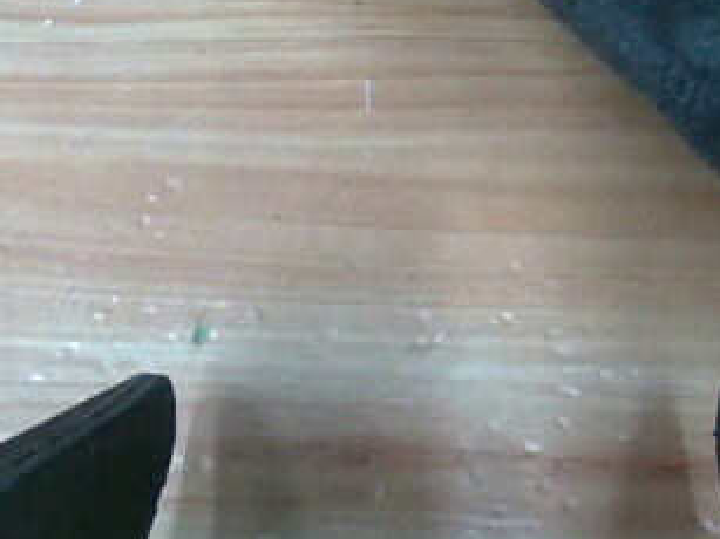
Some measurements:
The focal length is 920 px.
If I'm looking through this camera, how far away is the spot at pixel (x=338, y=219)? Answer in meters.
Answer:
0.18m
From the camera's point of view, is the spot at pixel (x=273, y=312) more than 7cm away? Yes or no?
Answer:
yes
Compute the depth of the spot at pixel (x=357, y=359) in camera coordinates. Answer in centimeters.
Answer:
17cm
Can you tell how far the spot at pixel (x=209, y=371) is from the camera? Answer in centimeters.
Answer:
17cm
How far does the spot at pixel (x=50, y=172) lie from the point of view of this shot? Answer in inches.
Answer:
7in
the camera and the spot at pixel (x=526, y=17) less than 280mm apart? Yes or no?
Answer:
yes
